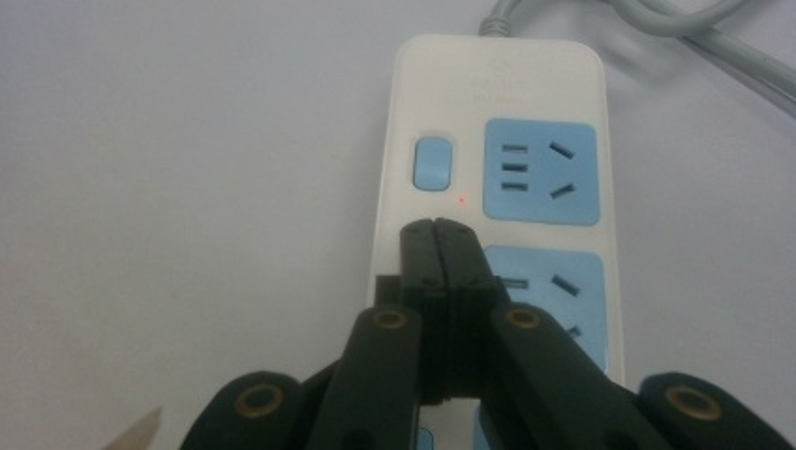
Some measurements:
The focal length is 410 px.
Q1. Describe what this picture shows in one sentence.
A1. A black gripper is held over a white power strip with blue sockets and a blue switch, lying on a plain pale surface with its grey cable at the top.

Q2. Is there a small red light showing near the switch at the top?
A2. Yes, there is.

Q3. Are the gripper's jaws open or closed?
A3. The gripper's jaws are closed.

Q4. Would a ruler show the blue switch located at (432,164) as wider than 2.6 centimetres?
A4. Nope

